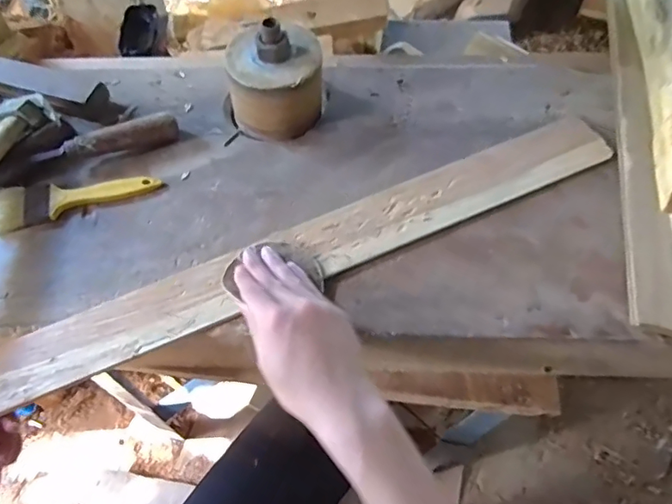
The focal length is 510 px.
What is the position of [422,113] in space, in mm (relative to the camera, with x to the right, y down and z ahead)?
(91, -152, 593)

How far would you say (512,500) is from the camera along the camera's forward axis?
1.07m

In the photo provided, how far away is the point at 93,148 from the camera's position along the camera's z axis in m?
0.53

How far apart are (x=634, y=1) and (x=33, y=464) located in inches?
53.18

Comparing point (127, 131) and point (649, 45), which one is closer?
point (127, 131)

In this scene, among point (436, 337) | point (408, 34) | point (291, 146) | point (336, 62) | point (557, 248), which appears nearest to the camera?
point (436, 337)

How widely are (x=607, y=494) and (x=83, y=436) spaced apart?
43.97 inches

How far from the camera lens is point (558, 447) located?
115.1 centimetres

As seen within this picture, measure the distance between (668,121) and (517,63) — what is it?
230 millimetres

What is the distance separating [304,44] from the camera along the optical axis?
54.7cm

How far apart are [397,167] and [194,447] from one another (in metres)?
0.82

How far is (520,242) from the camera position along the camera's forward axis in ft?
1.68

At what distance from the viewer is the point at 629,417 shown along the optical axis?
1.19m

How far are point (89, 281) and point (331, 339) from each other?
0.838ft

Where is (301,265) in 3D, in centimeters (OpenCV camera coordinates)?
(-3.5, 1.3, 47.9)

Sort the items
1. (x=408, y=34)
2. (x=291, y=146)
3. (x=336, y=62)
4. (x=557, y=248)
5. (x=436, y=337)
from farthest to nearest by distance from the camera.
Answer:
(x=408, y=34), (x=336, y=62), (x=291, y=146), (x=557, y=248), (x=436, y=337)

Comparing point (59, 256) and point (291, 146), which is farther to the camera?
point (291, 146)

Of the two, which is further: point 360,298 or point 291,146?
point 291,146

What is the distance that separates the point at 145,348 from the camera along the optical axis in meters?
0.44

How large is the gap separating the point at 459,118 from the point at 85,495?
1.04 metres

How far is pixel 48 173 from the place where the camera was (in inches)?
20.69

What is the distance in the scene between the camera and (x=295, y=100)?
1.754ft

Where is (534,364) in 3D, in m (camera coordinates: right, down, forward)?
(0.189, 0.110, 0.526)
